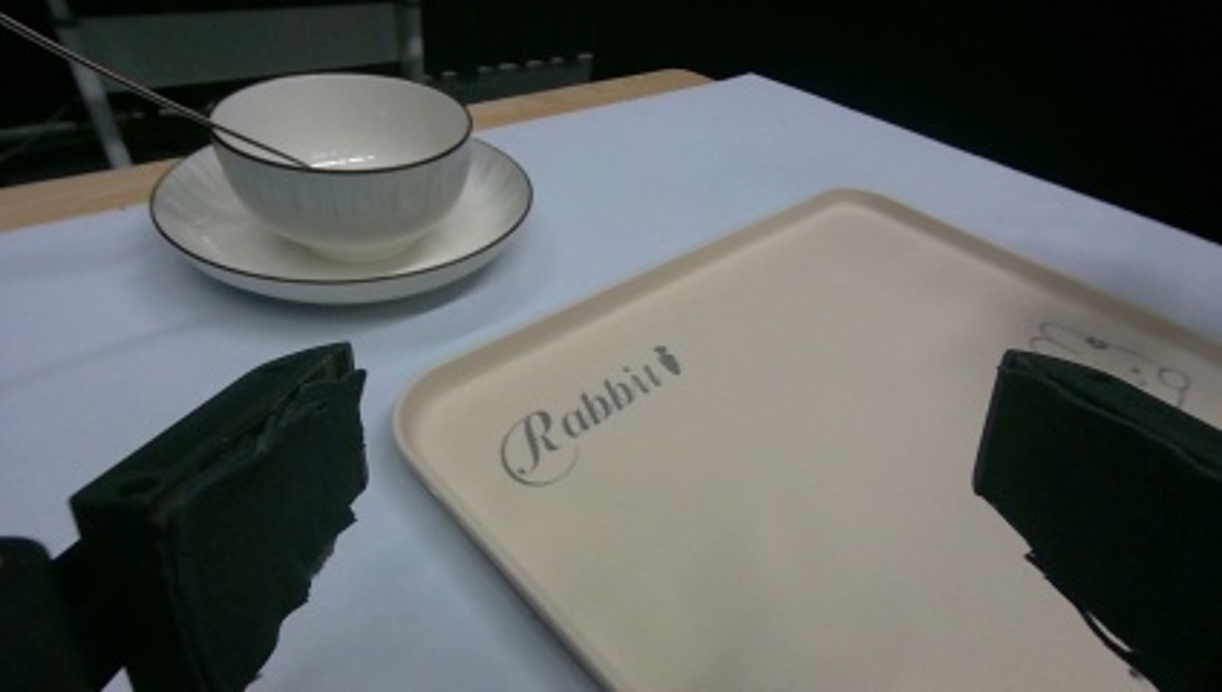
For the white bowl located at (376,131), the width is 10.1 cm.
